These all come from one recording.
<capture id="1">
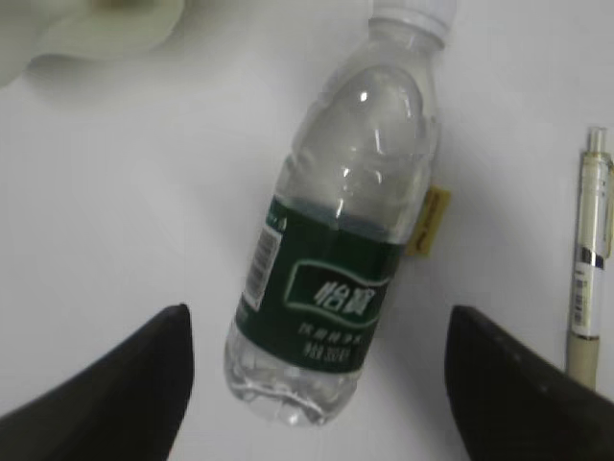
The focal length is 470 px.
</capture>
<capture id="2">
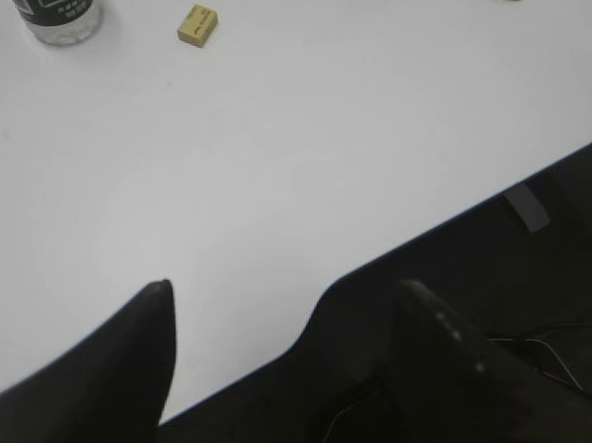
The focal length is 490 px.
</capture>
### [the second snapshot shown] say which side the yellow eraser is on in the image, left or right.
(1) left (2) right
(1) left

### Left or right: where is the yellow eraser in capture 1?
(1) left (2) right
(2) right

